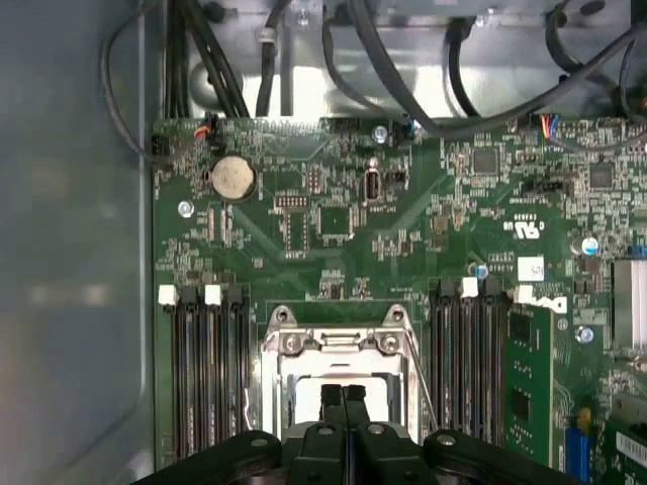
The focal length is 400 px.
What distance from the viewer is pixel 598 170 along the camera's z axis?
0.644ft

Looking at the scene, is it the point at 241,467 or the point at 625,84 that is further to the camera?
the point at 625,84

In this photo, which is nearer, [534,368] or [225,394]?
[534,368]

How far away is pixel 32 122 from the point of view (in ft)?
0.383

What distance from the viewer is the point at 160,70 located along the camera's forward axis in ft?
0.680

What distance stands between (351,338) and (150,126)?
14.0cm

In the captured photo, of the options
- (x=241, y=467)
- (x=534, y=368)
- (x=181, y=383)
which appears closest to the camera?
(x=241, y=467)

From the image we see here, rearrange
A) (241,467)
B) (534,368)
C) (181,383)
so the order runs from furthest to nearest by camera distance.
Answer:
(181,383)
(534,368)
(241,467)

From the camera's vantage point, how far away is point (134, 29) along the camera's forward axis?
178 mm

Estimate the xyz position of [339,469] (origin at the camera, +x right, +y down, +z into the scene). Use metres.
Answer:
(0.004, 0.051, 0.091)

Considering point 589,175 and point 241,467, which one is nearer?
point 241,467

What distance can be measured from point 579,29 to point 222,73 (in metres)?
0.190

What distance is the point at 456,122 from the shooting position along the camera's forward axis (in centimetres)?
19.4

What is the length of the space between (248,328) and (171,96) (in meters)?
0.127

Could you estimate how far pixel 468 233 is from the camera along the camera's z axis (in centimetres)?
19.6

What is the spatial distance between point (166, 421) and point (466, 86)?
22.7 cm

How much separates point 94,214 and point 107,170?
0.021 m

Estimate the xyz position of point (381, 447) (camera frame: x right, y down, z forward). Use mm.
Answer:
(15, 51, 102)

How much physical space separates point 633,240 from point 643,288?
0.085ft

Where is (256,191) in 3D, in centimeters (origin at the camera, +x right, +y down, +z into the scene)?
(-3.1, -2.7, 19.5)

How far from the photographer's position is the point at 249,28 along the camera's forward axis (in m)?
0.212

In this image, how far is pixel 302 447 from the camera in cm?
10.3

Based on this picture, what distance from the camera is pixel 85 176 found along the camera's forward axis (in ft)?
0.469
